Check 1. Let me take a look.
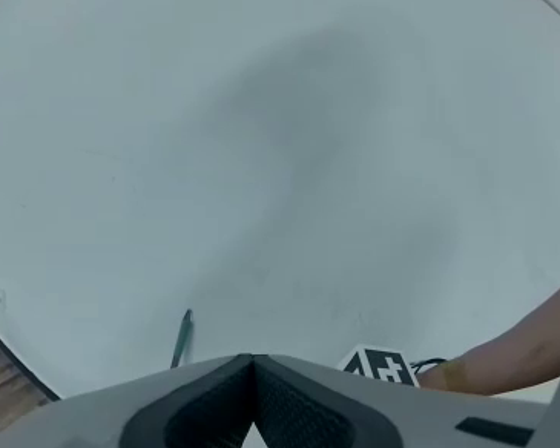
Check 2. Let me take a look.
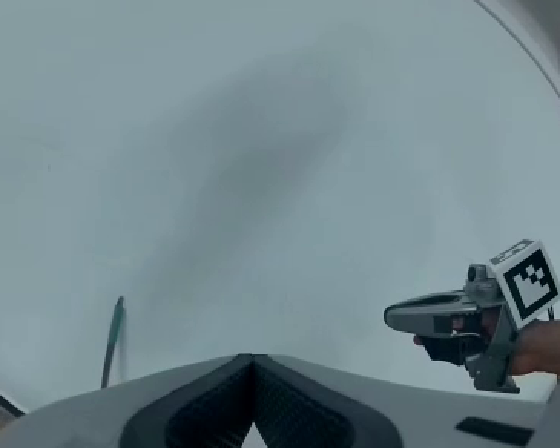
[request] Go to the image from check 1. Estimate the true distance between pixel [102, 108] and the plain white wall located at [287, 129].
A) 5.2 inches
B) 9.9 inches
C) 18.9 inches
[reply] C)
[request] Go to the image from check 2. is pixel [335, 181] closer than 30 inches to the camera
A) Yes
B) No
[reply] A)
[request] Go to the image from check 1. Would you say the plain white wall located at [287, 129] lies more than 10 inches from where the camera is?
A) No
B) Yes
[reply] B)
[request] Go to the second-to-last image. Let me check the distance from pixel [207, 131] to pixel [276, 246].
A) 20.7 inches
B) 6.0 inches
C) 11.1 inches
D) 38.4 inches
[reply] C)
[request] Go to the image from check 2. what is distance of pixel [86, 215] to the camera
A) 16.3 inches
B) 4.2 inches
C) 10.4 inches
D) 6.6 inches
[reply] A)
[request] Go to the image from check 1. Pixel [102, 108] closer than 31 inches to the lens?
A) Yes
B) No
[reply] A)
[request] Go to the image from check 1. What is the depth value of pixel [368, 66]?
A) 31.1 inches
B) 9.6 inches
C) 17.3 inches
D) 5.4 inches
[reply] C)
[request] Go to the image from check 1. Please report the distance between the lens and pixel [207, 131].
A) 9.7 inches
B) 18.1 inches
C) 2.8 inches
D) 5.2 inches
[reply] B)
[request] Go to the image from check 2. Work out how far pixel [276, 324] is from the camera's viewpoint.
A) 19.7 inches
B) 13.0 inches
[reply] A)
